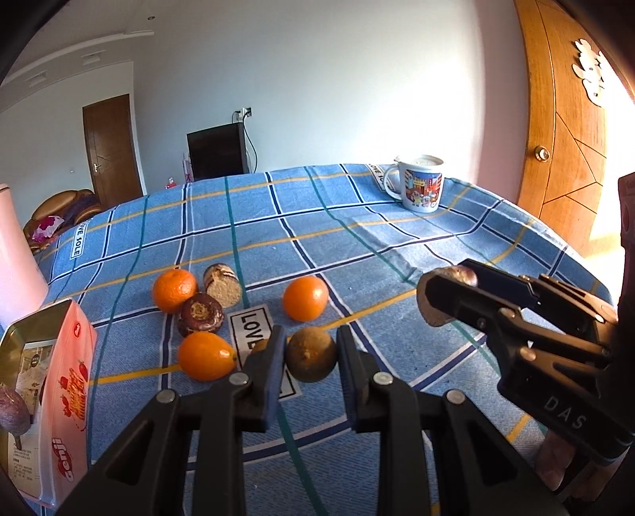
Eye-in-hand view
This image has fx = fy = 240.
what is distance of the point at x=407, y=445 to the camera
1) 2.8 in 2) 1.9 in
2)
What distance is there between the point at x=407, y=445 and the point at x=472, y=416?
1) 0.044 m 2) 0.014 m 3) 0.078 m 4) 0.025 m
4)
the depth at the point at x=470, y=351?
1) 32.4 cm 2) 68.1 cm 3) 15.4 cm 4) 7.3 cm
3)
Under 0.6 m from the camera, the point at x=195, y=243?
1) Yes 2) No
1)
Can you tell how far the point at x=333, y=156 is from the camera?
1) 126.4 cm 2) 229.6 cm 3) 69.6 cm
1)
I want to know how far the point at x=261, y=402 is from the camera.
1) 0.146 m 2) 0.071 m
2)
